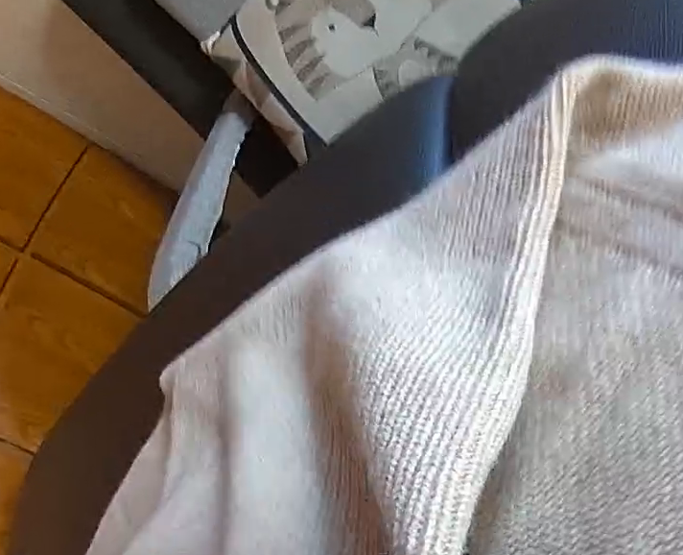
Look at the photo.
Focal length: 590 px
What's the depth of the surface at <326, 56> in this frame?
The camera is 0.719 m from the surface at <326, 56>.
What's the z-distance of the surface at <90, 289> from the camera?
Around 1.176 m.
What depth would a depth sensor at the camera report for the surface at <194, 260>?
Approximately 0.675 m.
